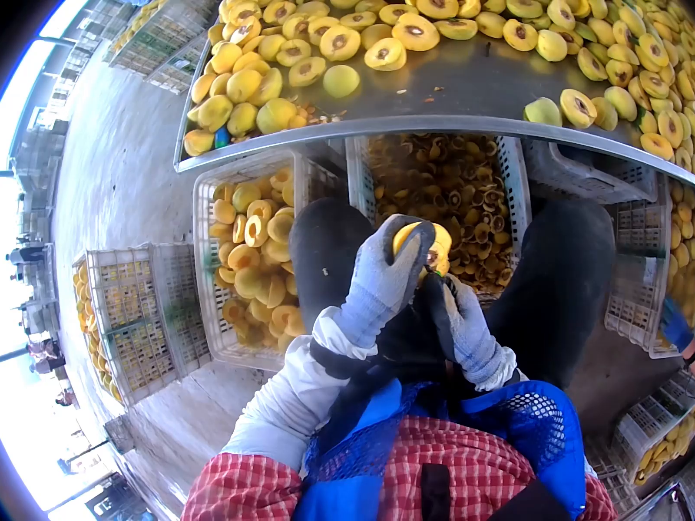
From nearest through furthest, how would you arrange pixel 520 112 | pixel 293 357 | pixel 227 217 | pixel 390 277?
1. pixel 390 277
2. pixel 293 357
3. pixel 520 112
4. pixel 227 217

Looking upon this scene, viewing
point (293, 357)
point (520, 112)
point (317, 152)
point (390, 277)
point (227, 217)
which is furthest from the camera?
point (227, 217)

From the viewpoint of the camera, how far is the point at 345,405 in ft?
1.084

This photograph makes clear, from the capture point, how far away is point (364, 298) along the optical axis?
0.253 m

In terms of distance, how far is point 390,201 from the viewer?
63.5 centimetres

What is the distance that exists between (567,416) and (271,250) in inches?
22.91

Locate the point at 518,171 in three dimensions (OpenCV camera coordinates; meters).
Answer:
(0.323, -0.177, 0.415)

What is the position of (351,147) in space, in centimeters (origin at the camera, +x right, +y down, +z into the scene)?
(0.4, -23.2, 51.2)

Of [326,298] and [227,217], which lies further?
[227,217]

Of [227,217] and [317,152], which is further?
[227,217]

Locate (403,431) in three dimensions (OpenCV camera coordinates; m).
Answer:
(0.058, 0.189, 0.245)

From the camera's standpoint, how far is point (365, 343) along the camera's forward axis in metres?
0.259

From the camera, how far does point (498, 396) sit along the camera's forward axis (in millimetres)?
222

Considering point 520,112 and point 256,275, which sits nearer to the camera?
point 520,112

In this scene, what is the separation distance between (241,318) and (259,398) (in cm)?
49.7

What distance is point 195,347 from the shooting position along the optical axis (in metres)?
0.871

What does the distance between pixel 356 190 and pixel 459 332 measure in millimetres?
359

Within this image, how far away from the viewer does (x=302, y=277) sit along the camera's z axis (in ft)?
1.436

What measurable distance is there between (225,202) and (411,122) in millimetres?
518

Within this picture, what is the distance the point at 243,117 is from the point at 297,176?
18.8 cm

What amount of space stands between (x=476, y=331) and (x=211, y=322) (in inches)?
27.05

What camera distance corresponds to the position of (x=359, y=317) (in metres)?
0.253

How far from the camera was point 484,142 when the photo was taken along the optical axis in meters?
0.530
